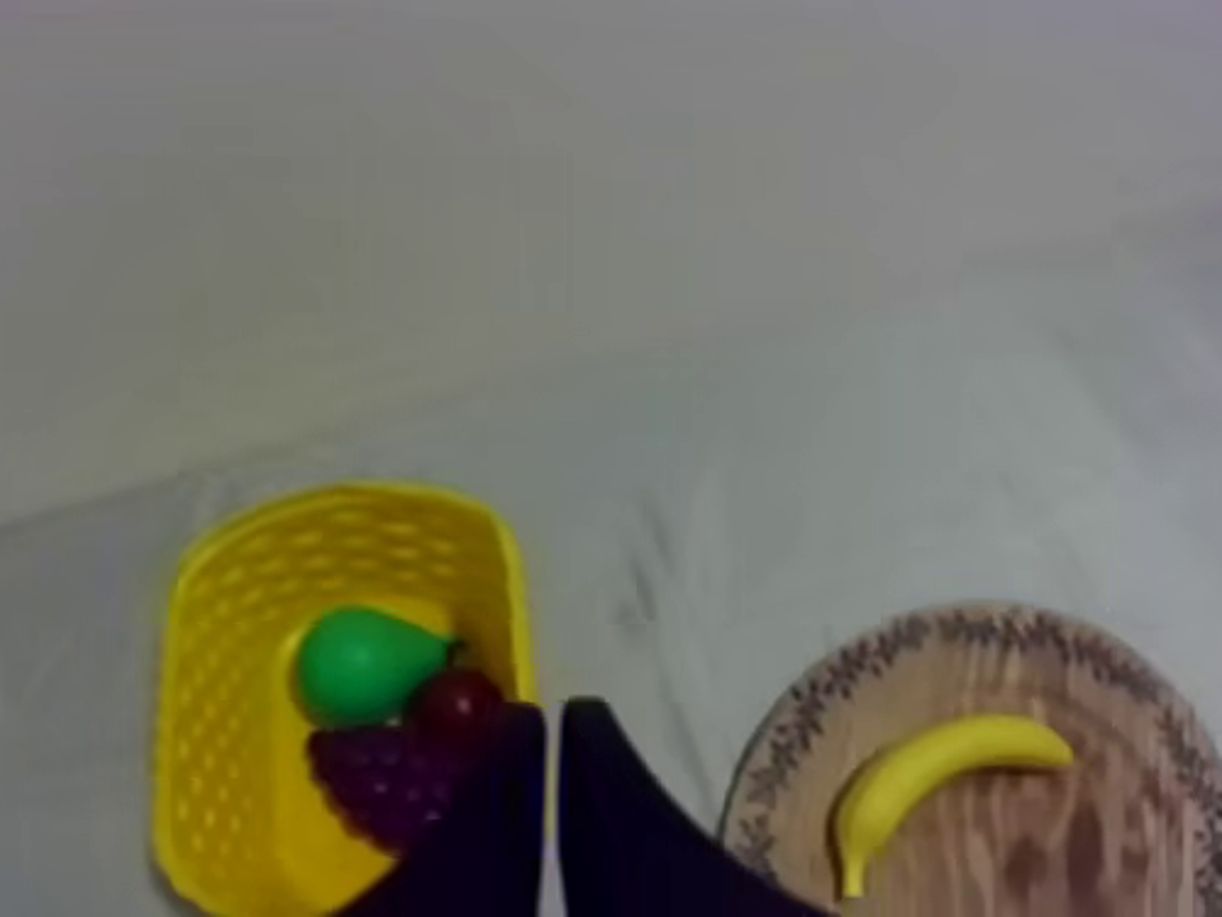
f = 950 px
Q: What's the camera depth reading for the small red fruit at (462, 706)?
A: About 492 mm
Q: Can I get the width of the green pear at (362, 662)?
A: About 82 mm
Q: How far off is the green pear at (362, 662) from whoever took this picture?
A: About 503 mm
